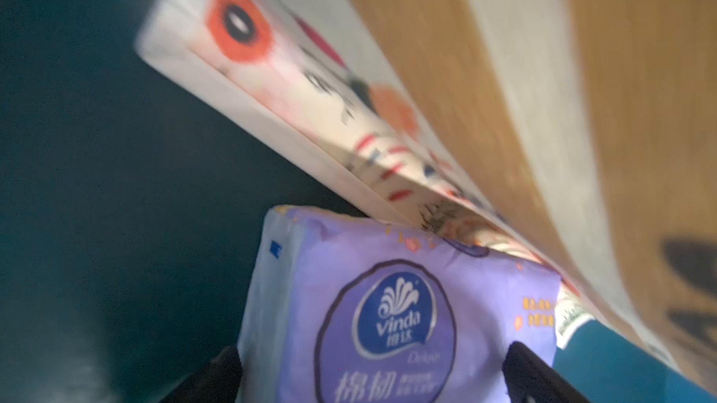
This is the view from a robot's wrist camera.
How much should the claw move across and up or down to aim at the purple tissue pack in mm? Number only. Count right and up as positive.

+4, +20

